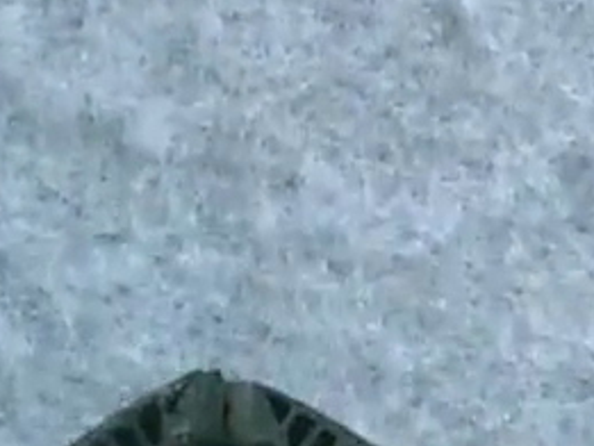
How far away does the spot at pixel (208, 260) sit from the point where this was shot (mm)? 147 millimeters
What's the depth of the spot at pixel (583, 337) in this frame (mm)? 144 millimeters
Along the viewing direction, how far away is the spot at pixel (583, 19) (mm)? 152 millimeters
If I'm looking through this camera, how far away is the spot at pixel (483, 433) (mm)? 142 millimeters
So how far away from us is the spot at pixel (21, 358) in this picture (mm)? 146 millimeters
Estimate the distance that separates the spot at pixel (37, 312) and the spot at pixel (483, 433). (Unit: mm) 64 millimeters
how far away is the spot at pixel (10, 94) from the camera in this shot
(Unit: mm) 153 millimeters
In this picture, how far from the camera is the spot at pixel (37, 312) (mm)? 147 millimeters
